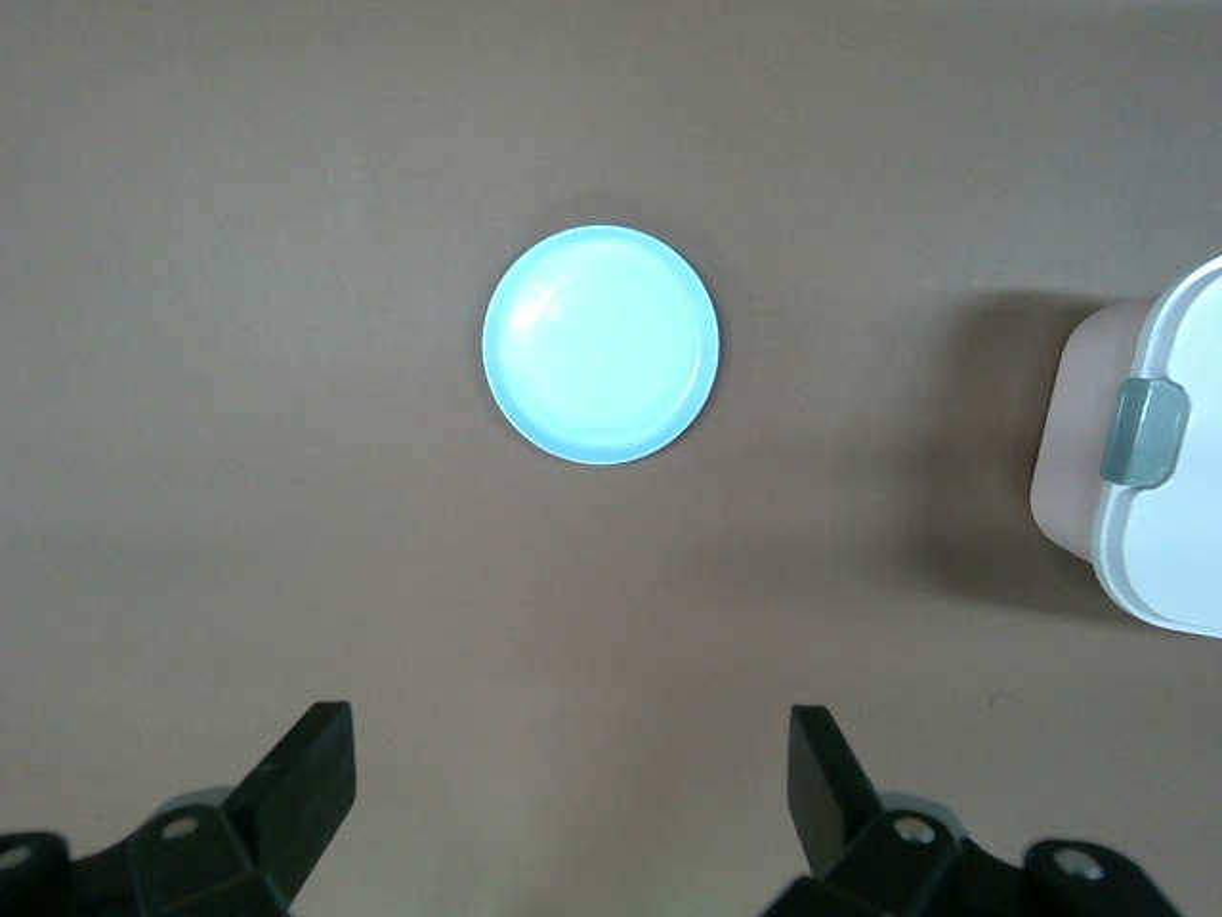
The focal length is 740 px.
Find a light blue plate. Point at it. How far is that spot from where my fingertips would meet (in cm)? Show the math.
Where the fingertips would meet: at (570, 746), depth: about 16.4 cm
Light blue plate: at (600, 325), depth: about 59.0 cm
Ahead = object depth - fingertip depth = 59.0 - 16.4 = 42.6 cm
Right of the fingertips: about -0.3 cm
Down from the fingertips: about -17.4 cm
Straight-line distance = sqrt(ahead^2 + right^2 + down^2) = sqrt(42.6^2 + (-0.3)^2 + (-17.4)^2) = 46.0 cm
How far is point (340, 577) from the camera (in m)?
0.635
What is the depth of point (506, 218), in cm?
58.6
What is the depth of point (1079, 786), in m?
0.644
